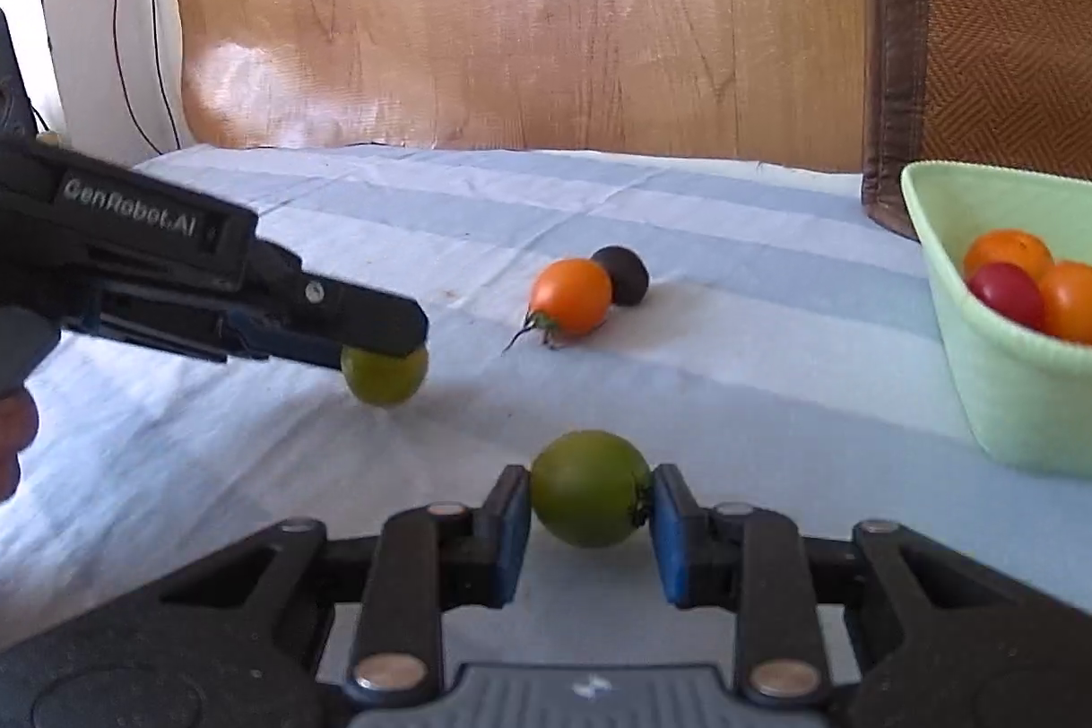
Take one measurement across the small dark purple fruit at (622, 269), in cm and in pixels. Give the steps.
True span ≈ 2.6 cm
Opposite edges: (610, 246), (639, 303)
Span in pixels = √((639 − 610)² + (303 − 246)²) = 64 px
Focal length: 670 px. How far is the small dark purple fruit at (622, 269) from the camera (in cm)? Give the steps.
Depth = focal length × true span / span in pixels = 670 × 2.6 / 64 = 27.2 cm
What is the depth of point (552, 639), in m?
0.146
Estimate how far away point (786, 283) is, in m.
0.292
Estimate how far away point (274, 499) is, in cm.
19.1
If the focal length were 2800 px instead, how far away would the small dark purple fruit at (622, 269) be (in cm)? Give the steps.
Depth = focal length × true span / span in pixels = 2800 × 2.6 / 64 = 113.8 cm
